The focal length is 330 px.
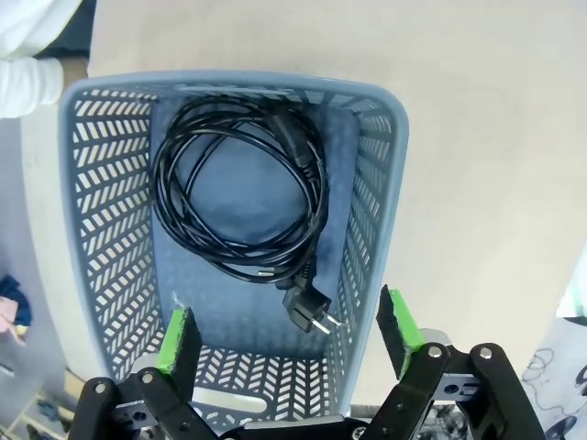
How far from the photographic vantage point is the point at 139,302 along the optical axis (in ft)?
1.065

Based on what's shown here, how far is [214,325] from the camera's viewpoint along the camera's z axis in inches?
14.76

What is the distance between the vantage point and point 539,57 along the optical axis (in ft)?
0.793

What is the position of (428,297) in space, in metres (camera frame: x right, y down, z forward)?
(0.148, 0.080, 0.342)

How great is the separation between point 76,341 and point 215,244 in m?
2.021

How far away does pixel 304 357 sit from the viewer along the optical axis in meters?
0.380

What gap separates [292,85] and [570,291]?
639 mm

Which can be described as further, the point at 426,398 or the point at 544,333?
the point at 544,333

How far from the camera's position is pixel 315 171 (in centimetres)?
25.3

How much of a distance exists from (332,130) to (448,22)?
0.514ft

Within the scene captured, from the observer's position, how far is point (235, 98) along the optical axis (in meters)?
0.262

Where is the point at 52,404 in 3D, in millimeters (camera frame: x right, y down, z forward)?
(-1983, 1474, 1910)

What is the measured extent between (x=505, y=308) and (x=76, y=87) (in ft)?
1.552

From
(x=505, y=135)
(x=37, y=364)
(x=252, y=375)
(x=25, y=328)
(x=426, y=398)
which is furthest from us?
(x=37, y=364)

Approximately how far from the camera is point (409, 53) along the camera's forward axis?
26.1 cm

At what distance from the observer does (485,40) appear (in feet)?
0.808

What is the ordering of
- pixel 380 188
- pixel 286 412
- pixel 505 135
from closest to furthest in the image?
pixel 380 188 < pixel 505 135 < pixel 286 412

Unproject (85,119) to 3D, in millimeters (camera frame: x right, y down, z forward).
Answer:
(-153, -77, 202)

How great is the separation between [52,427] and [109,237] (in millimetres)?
2900

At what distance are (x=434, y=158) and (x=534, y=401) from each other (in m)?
2.279

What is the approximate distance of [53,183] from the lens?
4.373ft

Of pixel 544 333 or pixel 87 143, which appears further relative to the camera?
pixel 544 333

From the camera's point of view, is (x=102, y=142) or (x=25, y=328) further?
(x=25, y=328)
